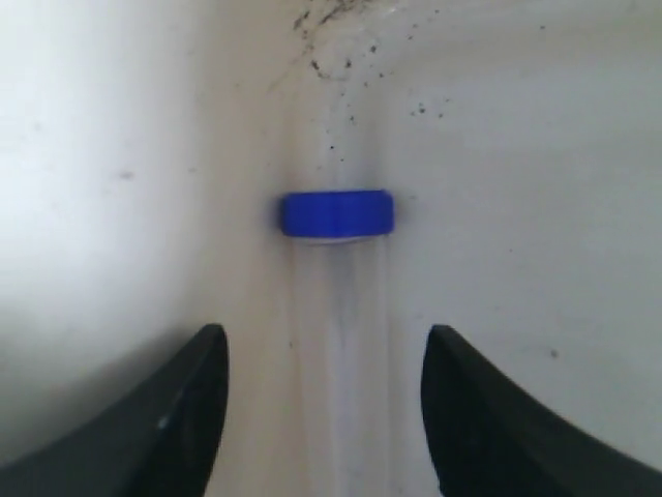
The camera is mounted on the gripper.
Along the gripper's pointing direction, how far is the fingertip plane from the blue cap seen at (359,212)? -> about 2.5 centimetres
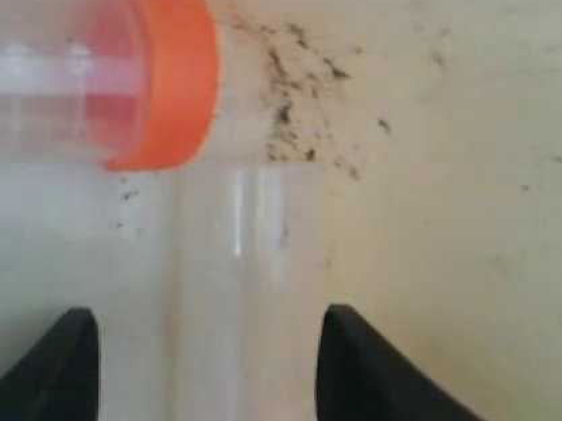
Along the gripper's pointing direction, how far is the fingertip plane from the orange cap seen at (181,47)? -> about 0.6 centimetres
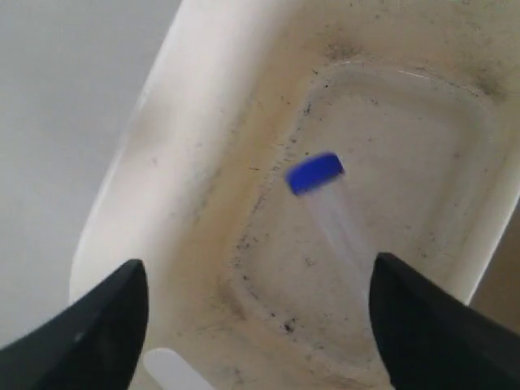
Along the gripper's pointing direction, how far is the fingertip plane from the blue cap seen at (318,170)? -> about 19.4 centimetres
